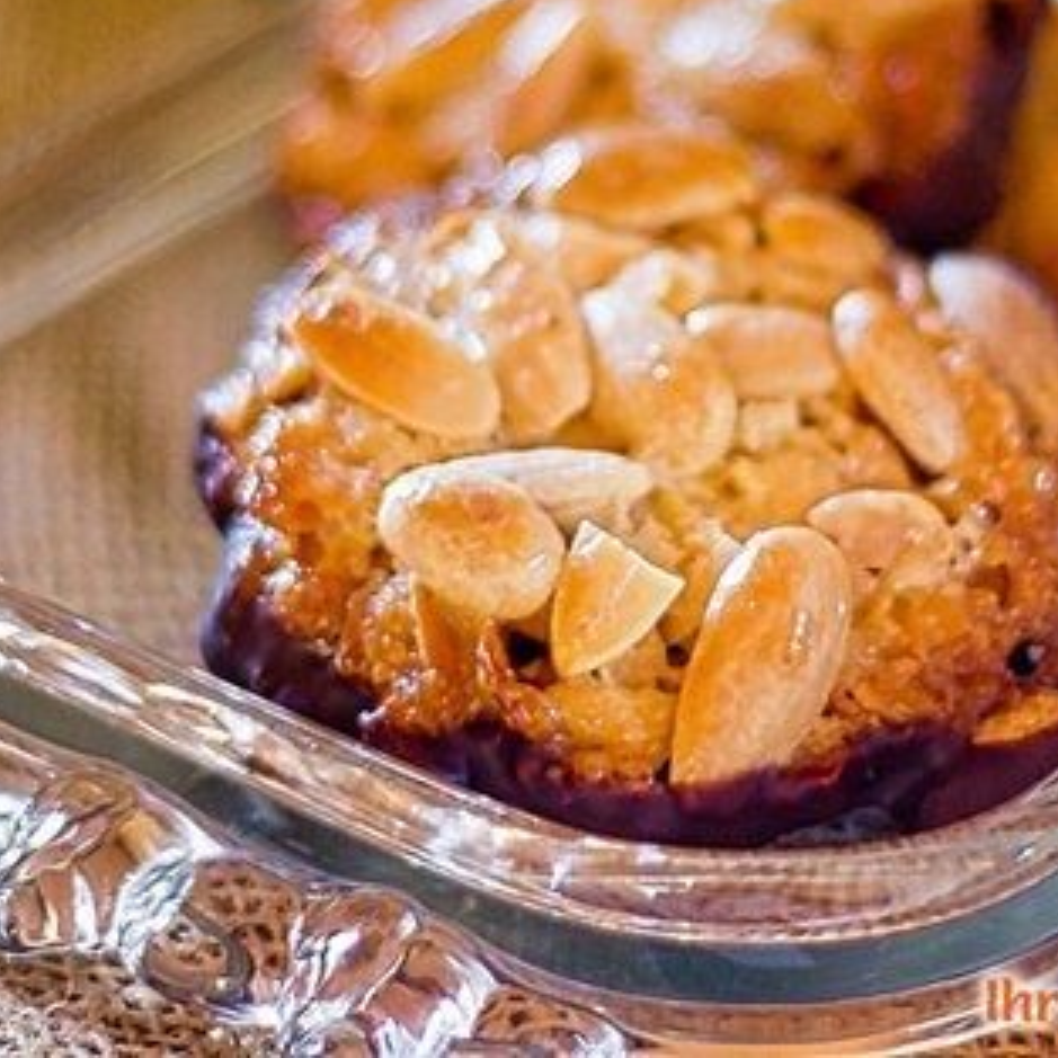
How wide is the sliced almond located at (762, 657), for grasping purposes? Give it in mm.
about 9 mm
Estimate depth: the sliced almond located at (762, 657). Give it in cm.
about 24.4 cm
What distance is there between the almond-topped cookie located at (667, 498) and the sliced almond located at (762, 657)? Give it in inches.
about 0.6 in
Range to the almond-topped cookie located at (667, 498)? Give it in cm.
about 25.4 cm
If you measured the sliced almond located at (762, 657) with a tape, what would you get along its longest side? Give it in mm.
about 16 mm
